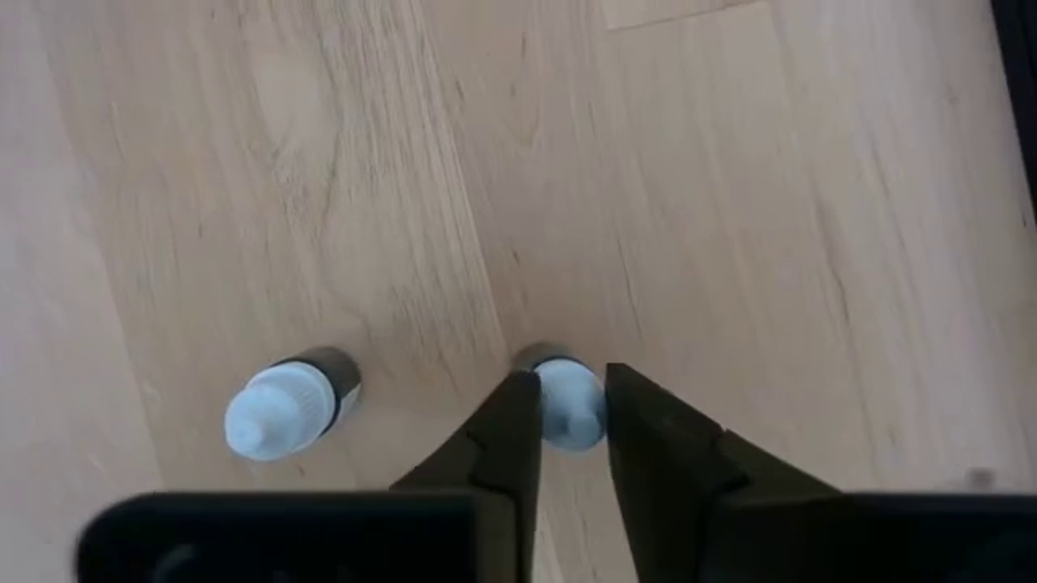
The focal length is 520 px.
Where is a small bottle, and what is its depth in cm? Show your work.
Location: (297, 397)
Edges: (273, 367), (311, 442)
Apparent size = √((311 - 273)² + (442 - 367)²) = 84 px
True size ≈ 1.6 cm
Depth = focal length · true size / apparent size = 520 · 1.6 / 84 = 9.9 cm
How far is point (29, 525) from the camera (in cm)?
12.5
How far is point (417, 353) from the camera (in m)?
0.13
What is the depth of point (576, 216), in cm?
13.4
